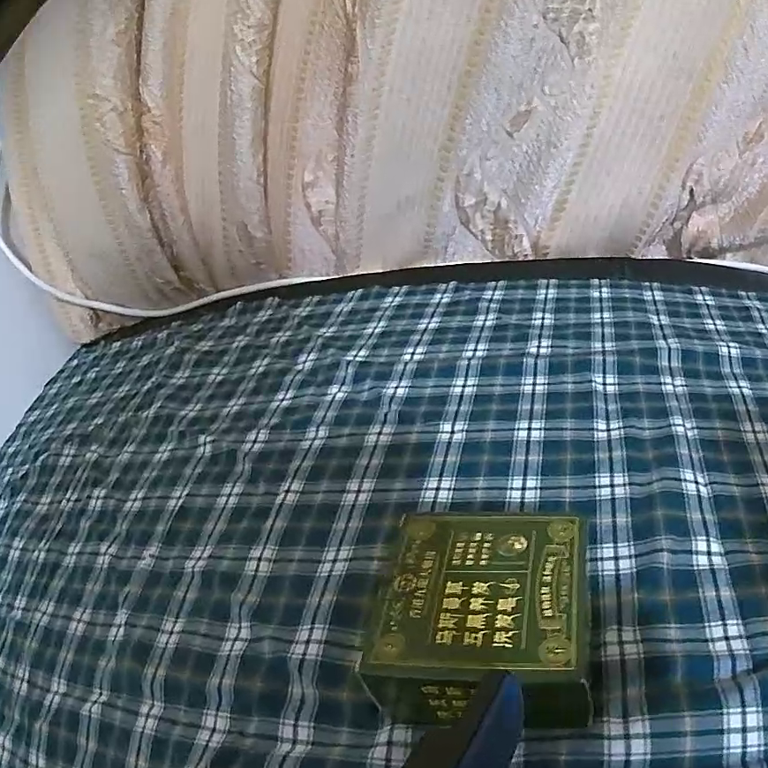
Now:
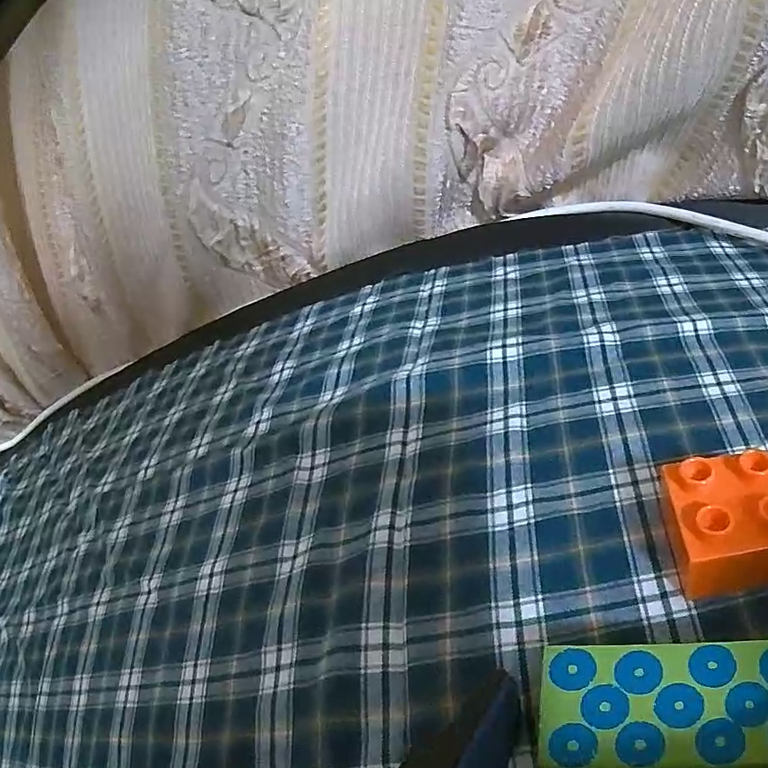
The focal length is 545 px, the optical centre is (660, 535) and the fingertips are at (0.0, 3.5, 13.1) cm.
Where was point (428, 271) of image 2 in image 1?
[644, 282]
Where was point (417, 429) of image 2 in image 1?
[683, 379]
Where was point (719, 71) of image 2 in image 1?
out of view
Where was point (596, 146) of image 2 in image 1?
out of view
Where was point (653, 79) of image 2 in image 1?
out of view
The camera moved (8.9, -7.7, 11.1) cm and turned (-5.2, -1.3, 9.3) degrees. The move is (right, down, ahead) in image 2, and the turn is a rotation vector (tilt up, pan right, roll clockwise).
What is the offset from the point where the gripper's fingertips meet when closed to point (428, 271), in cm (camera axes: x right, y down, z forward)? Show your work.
In image 1: (644, 282)
Lens distortion: too large to triangulate
Depth by eye: about 25.1 cm
Right of the camera: about -12.5 cm
Down from the camera: about -14.3 cm
Offset = (right, down, depth) - fingertips = (-12.5, -14.3, 25.1) - (0.0, 3.5, 13.1) = (-12.5, -17.8, 12.0) cm
Between the fingers? no
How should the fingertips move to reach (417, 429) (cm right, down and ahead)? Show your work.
In image 1: (683, 379)
Lens distortion: too large to triangulate
Depth by eye: about 17.8 cm
Right of the camera: about -8.6 cm
Down from the camera: about -3.8 cm
Offset = (right, down, depth) - fingertips = (-8.6, -3.8, 17.8) - (0.0, 3.5, 13.1) = (-8.6, -7.3, 4.7) cm
Between the fingers? no
